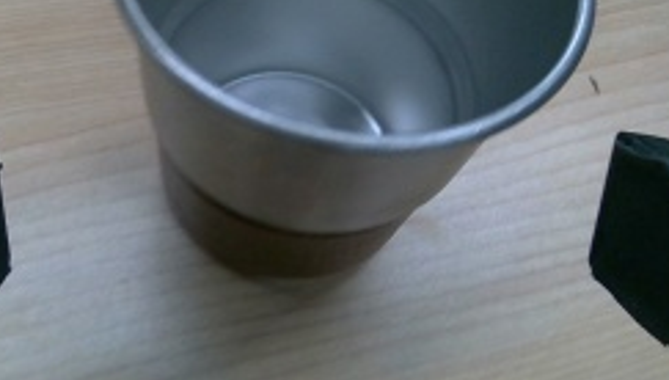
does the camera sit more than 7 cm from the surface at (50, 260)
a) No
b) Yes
b) Yes
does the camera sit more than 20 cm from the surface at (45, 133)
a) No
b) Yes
a) No
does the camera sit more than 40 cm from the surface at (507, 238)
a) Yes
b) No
b) No
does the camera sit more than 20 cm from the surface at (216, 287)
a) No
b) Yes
a) No
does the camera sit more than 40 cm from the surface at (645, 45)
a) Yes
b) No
b) No
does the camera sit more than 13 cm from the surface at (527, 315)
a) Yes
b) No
a) Yes
